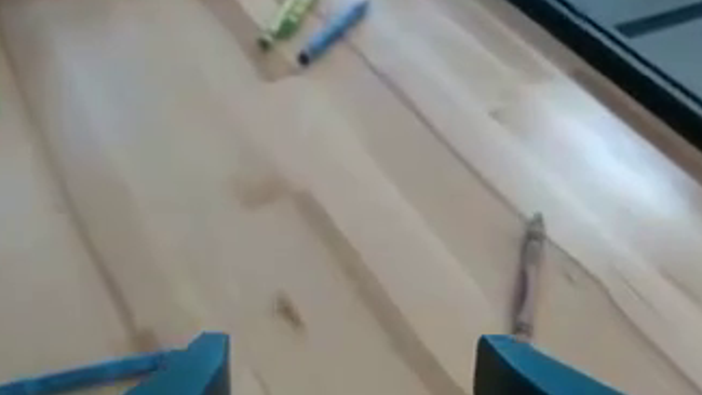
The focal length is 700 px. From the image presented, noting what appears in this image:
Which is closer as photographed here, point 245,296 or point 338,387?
point 338,387

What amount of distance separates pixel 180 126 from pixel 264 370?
175mm

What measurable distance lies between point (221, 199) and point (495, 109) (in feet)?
0.61

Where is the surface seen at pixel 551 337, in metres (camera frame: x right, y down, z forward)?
(0.094, 0.067, 0.336)

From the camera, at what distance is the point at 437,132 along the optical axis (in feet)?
1.43

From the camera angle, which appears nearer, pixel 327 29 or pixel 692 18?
pixel 327 29

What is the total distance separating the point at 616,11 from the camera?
219.0 cm

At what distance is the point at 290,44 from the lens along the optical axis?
0.49 metres

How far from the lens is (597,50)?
49.2cm

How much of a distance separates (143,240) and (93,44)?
184 mm

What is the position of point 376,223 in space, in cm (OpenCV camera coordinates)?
(1.3, 1.4, 37.8)

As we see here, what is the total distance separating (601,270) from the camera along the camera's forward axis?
368 mm

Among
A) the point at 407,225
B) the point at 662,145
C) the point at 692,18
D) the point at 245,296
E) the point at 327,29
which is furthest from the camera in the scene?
the point at 692,18

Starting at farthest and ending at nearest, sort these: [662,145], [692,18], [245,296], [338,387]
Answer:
[692,18] > [662,145] > [245,296] > [338,387]

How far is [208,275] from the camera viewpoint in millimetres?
343

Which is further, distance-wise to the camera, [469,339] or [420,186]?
[420,186]

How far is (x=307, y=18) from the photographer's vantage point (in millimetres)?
513

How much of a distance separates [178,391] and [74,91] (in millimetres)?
397

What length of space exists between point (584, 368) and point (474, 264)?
74 millimetres

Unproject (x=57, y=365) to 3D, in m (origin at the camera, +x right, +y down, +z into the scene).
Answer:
(-0.131, 0.075, 0.300)

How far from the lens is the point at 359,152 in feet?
1.36

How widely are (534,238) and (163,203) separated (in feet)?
0.65

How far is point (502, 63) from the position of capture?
49.1cm
